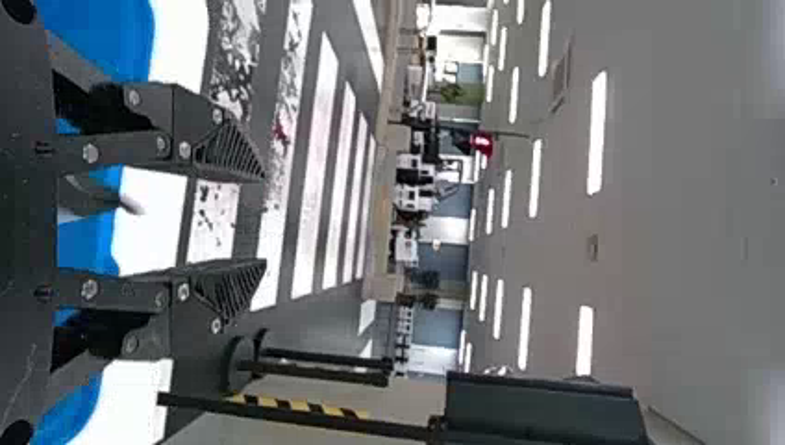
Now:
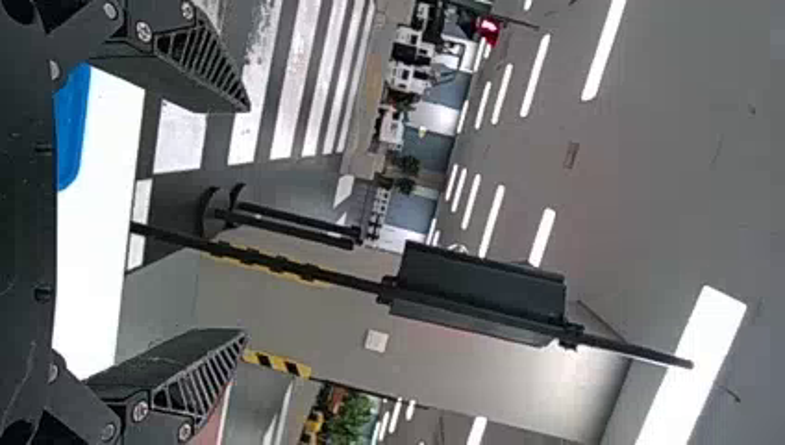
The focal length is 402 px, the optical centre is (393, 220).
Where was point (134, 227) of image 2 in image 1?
[159, 397]
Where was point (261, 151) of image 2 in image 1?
[283, 291]
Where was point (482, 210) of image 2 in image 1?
[512, 316]
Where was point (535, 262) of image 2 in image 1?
[585, 368]
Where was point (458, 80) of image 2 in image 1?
[461, 192]
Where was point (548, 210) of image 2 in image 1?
[585, 308]
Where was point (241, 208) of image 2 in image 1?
[266, 355]
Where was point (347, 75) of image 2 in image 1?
[357, 204]
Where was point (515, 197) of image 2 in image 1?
[544, 298]
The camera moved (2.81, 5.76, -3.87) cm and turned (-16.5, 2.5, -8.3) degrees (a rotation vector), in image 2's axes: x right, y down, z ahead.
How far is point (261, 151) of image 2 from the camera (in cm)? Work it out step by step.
Match in image 1: (283, 291)
Lens distortion: small
With the camera's turn undone = (283, 291) rotated by (16.5, -2.5, 8.3) degrees = (263, 157)
Disparity in y = 157 - 151 = 6 px, too small to triangulate
Estimated depth ≈ 296.5 cm
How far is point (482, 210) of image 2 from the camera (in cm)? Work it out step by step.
Match in image 1: (512, 316)
Lens distortion: small
With the camera's turn undone = (512, 316) rotated by (16.5, -2.5, 8.3) degrees = (484, 213)
Disparity in y = 213 - 210 = 3 px, too small to triangulate
Estimated depth ≈ 737.1 cm
